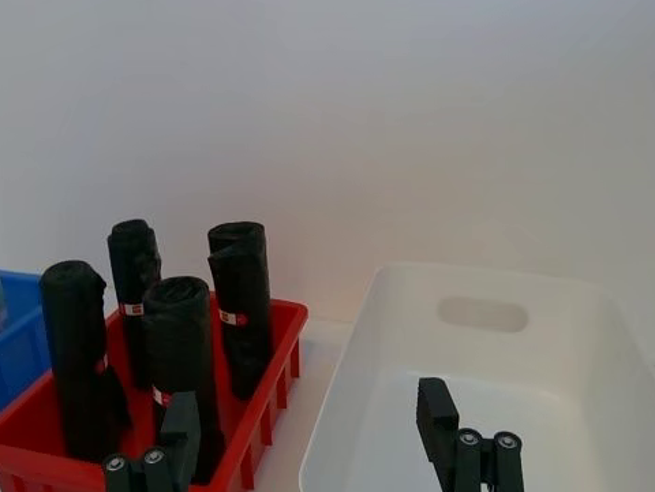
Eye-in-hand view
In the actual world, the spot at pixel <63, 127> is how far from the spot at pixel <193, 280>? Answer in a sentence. The actual distance between the spot at pixel <63, 127> and the spot at pixel <193, 280> is close to 36.8 cm.
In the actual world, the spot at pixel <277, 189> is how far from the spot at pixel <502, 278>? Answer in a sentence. The actual distance between the spot at pixel <277, 189> and the spot at pixel <502, 278> is close to 24.3 cm.
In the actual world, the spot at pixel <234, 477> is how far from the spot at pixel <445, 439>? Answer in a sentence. The actual distance between the spot at pixel <234, 477> and the spot at pixel <445, 439> is close to 22.0 cm.
